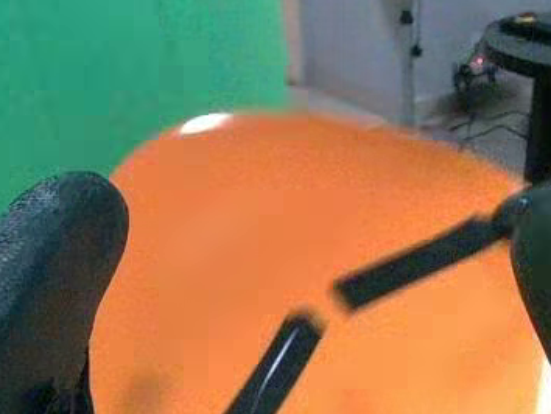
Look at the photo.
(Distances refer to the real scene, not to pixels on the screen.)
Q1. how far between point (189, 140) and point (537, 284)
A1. 228 mm

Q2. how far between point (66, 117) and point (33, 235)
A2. 339 mm

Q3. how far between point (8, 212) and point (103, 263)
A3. 17 mm

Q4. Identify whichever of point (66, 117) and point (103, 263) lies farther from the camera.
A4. point (66, 117)

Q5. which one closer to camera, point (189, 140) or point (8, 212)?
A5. point (8, 212)

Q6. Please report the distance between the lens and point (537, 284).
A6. 95 mm

